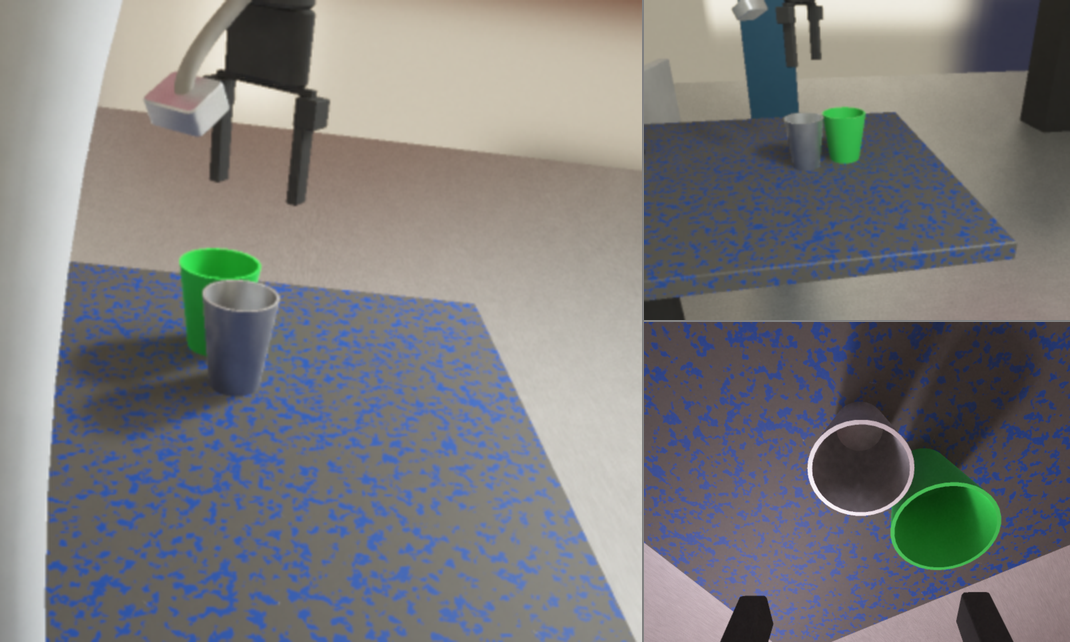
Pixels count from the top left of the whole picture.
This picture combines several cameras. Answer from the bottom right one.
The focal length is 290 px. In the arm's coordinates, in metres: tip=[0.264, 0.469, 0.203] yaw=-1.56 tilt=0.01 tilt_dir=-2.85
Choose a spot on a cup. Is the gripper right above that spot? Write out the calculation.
Cup: at (860, 462)
Spot straight below the gripper: (859, 438)
Error right in the image ~ 0.001 m
Error up in the image ~ -0.016 m
Image right, in the arm's axes = (cos(yaw), sin(yaw)) = (cos(-1.56), sin(-1.56)) = (0.011, -1.000)
Image up, in the arm's axes = (-sin(yaw), cos(yaw)) = (1.000, 0.011)
Move = error right * image right + error up * image up = 0.001 * (0.011, -1.000) + (-0.016) * (1.000, 0.011) = (-0.016, -0.001) m
Goal = tip + move = (0.264, 0.469) + (-0.016, -0.001) = (0.248, 0.468) m
Distance to move = sqrt((-0.016)**2 + (-0.001)**2) = 0.016 m
Lined up (within 0.02 m)? 0.016 < 0.02, so yes
